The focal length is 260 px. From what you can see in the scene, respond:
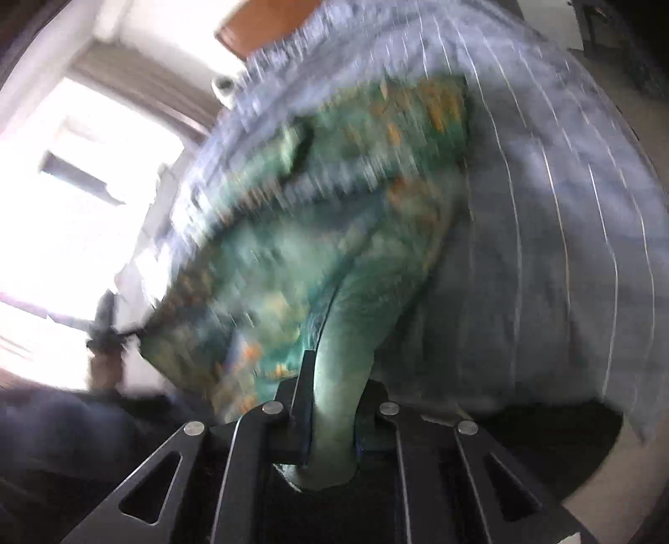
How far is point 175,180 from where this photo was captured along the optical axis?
2039 millimetres

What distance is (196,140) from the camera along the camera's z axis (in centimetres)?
208.1

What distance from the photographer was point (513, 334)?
0.094 meters

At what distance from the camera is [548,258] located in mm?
86

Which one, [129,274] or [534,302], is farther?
[129,274]

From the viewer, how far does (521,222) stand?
0.098m

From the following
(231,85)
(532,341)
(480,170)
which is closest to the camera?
(532,341)

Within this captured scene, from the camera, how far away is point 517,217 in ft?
0.326

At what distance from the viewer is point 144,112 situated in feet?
5.148

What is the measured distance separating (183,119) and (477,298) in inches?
111.49

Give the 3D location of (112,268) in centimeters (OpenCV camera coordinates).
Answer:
(-212.4, -20.8, 185.8)

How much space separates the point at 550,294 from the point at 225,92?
268.3 centimetres

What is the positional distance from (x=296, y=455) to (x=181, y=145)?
2.855m

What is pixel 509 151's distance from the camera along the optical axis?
99 mm

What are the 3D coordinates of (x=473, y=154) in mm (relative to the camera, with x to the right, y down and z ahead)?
(84, -79, 118)

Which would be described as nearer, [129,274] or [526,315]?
[526,315]

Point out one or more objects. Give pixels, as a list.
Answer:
- bright window (71, 201)
- wooden headboard (268, 24)

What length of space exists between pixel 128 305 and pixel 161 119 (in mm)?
1834
